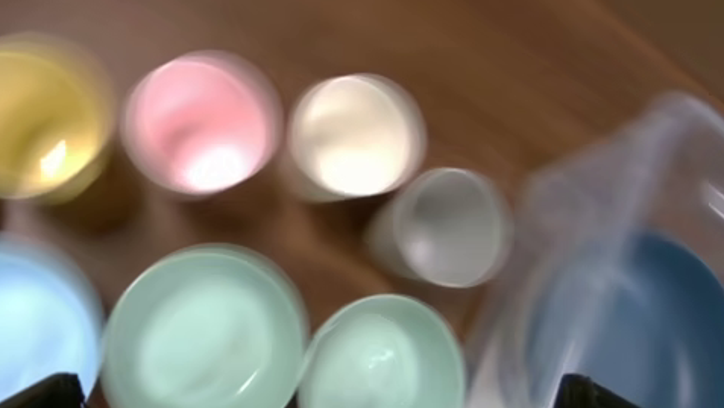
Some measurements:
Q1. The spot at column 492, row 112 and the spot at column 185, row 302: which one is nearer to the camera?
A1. spot at column 185, row 302

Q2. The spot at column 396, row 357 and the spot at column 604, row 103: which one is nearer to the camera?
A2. spot at column 396, row 357

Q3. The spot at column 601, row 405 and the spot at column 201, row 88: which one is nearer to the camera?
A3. spot at column 601, row 405

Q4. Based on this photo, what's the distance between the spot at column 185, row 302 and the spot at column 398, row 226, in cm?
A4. 15.4

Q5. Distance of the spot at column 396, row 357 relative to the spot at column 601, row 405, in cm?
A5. 30.7

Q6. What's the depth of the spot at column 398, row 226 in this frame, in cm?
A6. 31.1

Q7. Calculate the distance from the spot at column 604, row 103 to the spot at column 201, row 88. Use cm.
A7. 39.4

